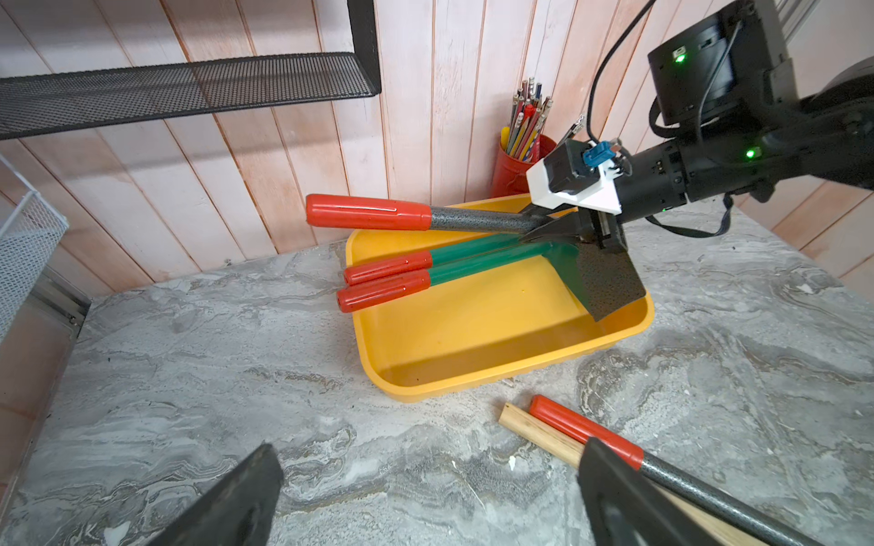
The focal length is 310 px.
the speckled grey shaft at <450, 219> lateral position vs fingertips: 0.8 inches right
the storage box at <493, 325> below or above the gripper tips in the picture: above
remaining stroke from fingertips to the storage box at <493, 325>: 11.1 inches
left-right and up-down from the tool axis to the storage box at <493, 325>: 3.4 inches right, then 6.0 inches down
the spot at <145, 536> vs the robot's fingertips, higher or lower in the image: lower
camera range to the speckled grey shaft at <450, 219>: 11.1 inches
